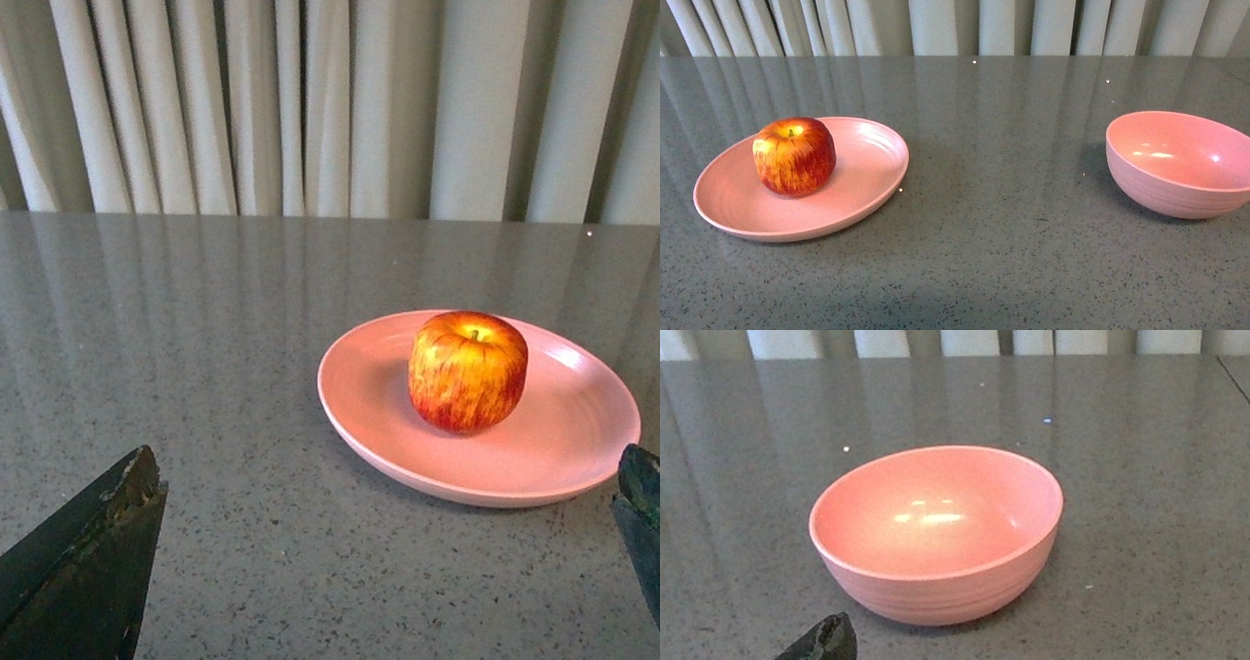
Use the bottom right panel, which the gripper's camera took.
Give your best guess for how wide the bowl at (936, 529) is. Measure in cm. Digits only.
12.2
